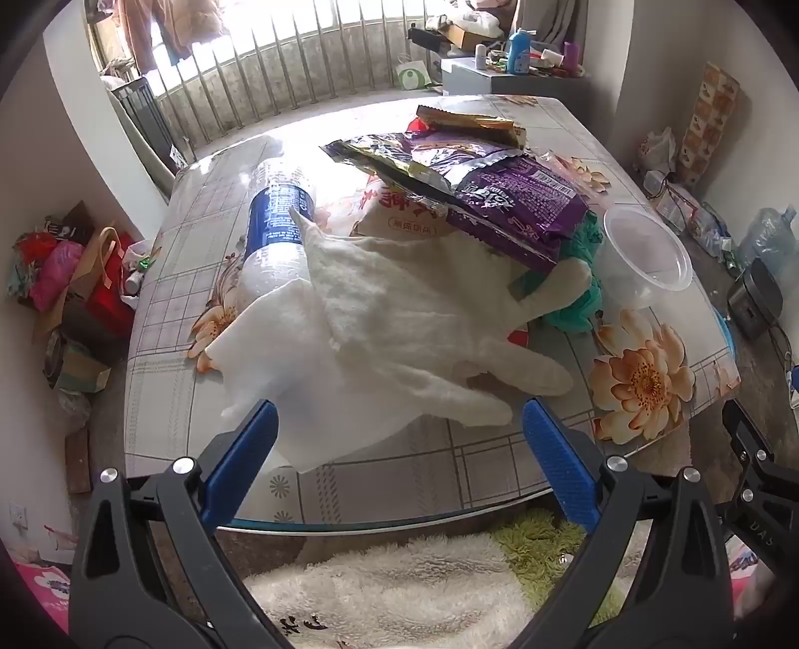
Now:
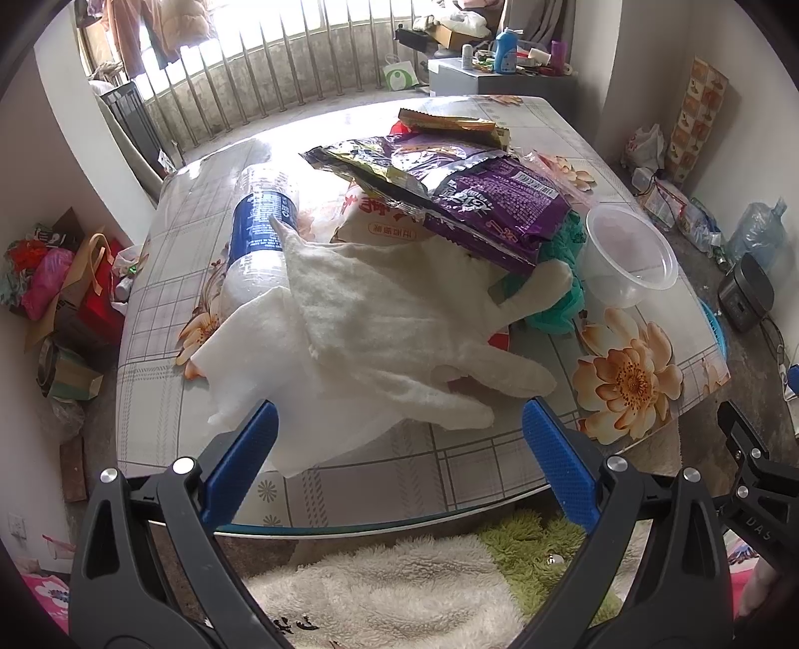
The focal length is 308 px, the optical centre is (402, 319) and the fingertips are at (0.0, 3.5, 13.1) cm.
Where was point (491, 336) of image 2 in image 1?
[510, 333]
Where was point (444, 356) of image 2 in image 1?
[465, 352]
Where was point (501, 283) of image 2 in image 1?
[520, 280]
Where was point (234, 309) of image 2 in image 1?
[251, 301]
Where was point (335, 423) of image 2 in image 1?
[354, 418]
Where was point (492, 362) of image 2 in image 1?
[511, 359]
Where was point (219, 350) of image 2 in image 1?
[235, 342]
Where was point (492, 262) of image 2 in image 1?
[513, 259]
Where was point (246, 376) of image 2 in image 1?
[264, 369]
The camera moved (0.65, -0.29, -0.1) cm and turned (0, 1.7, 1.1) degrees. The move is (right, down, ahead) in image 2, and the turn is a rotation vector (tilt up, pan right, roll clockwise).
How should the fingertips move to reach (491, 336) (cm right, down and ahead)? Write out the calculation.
Same point in image 1: (510, 333)
Lens distortion: too large to triangulate
Estimated depth ≈ 18.1 cm
Right of the camera ≈ 5.4 cm
Down from the camera ≈ 1.0 cm
Offset = (right, down, depth) - fingertips = (5.4, 1.0, 18.1) - (0.0, 3.5, 13.1) = (5.4, -2.5, 5.0) cm
Between the fingers? no
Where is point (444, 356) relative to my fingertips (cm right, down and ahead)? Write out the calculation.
Same point in image 1: (465, 352)
Lens distortion: small
Without the rotation = (465, 352) rotated by (0, -1.7, -1.1) degrees = (456, 351)
Disparity in x = 456 - 444 = 12 px
Pixels from centre = 456 - 402 = 54 px
Depth = (focal length · move right - pixels from centre · move ahead) / disparity = (308 · 0.65 - 54 · (-0.1)) / 12 = (200.2 - (-5.4)) / 12 = 205.6 / 12 = 17.1 cm
Right of the camera = (x - centre x) · depth / focal length = (444 - 402) · 17.1 / 308 = 2.3 cm
Down from the camera = (y - centre y) · depth / focal length = (356 - 319) · 17.1 / 308 = 2.1 cm
Offset = (right, down, depth) - fingertips = (2.3, 2.1, 17.1) - (0.0, 3.5, 13.1) = (2.3, -1.4, 4.0) cm
Between the fingers? no
